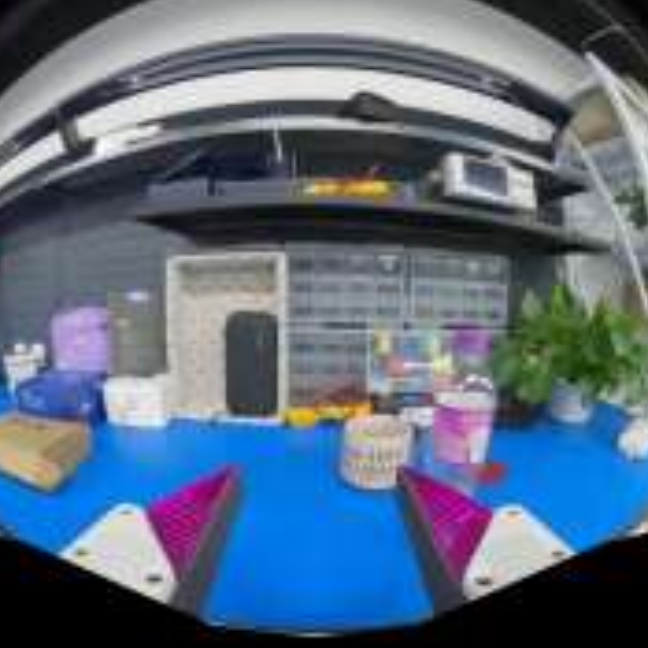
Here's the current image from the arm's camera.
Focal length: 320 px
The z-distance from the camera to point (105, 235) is 82.4 centimeters.
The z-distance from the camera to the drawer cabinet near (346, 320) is 72.5 centimeters.
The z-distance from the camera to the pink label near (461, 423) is 25.4 centimeters.
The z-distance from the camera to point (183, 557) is 7.5 centimeters.
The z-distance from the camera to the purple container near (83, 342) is 61.6 centimeters.
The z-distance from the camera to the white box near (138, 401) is 56.8 centimeters.
